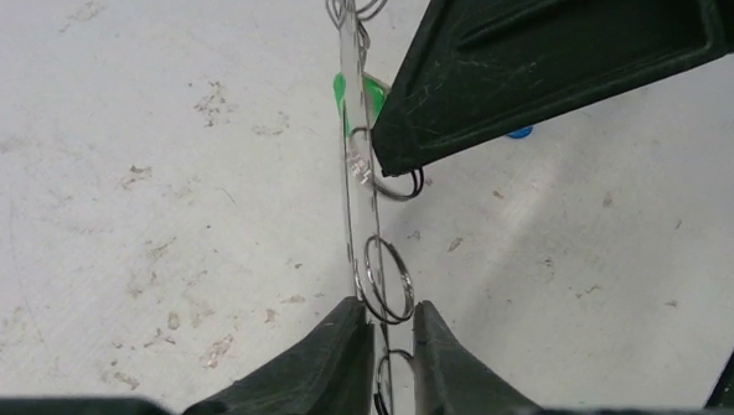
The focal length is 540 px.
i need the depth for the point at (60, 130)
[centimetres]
Looks like 38.2 centimetres.
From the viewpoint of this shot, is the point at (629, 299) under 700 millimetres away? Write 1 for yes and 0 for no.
1
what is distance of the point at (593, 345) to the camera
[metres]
Approximately 0.277 metres.
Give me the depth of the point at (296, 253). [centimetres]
Estimated at 32.0 centimetres.
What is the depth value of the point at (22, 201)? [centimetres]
That's 35.8 centimetres.
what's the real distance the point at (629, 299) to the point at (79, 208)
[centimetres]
Around 33.6 centimetres.
